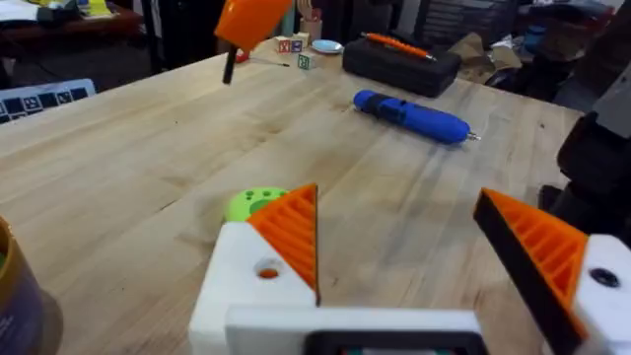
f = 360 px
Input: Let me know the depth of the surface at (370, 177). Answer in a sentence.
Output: From where the picture was taken, the surface at (370, 177) is about 50.6cm away.
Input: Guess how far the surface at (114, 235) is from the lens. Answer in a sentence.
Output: In this image, the depth of the surface at (114, 235) is roughly 37.3cm.
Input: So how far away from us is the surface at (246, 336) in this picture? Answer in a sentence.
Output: The camera's distance to the surface at (246, 336) comes out to 9.1cm.
